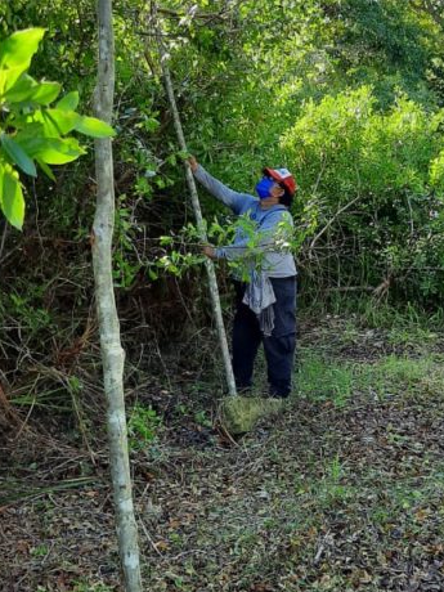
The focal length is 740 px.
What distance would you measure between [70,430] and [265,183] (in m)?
1.95

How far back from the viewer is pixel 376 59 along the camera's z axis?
59.5ft

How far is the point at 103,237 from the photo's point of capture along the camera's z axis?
8.17ft

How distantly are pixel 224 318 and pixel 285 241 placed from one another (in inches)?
48.6

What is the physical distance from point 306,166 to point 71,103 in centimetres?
642

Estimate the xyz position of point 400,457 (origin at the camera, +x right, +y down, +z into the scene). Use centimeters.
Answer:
(104, 94, 418)

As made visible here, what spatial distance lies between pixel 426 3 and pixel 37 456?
769 inches

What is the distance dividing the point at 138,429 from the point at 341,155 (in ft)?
14.0

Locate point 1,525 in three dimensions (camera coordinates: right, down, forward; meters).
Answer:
(-0.99, 1.05, 3.43)

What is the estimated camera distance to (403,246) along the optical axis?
733 centimetres

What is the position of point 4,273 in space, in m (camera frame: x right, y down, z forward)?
(-1.13, -0.12, 3.98)

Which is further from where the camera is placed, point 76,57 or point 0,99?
point 76,57

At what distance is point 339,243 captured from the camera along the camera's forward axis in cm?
741

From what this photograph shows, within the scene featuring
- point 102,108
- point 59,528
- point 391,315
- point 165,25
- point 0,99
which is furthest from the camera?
point 391,315

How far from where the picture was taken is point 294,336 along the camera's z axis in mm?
4964

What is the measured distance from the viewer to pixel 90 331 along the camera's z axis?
13.6 ft

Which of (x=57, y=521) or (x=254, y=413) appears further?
(x=254, y=413)

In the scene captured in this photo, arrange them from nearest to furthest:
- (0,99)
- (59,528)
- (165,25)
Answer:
(0,99), (59,528), (165,25)

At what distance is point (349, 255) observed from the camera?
7449 mm

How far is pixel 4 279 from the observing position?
3966mm

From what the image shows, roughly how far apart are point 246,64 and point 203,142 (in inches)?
23.9

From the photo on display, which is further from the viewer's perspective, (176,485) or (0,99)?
(176,485)

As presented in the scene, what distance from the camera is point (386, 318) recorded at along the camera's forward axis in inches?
276
